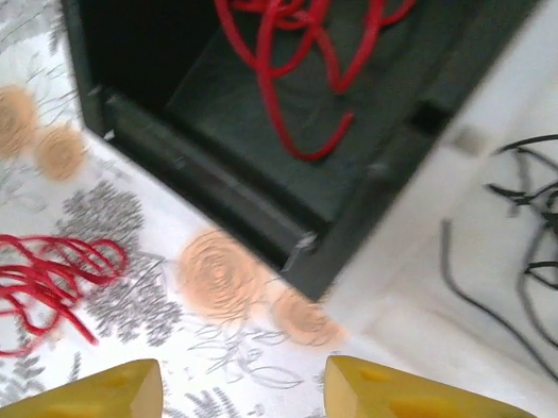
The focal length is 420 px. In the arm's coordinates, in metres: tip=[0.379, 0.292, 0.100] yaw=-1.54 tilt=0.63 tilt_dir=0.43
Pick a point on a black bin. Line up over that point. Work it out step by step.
Black bin: pixel (172, 97)
Going straight down, the gripper lands at: (296, 329)
Offset right in the picture ≈ -0.053 m
Offset up in the picture ≈ 0.107 m
Picture right, in the arm's axes = (cos(yaw), sin(yaw)) = (cos(-1.54), sin(-1.54)) = (0.031, -1.000)
Picture up, in the arm's axes = (-sin(yaw), cos(yaw)) = (1.000, 0.031)
Move = offset right × picture right + offset up × picture up = -0.053 × (0.031, -1.000) + 0.107 × (1.000, 0.031) = (0.105, 0.056) m
Goal = tip + move = (0.379, 0.292) + (0.105, 0.056) = (0.484, 0.348) m
Length of the move = √(0.105² + 0.056²) = 0.119 m
Lined up before the move (within 0.02 m)? 0.119 ≥ 0.02, so no
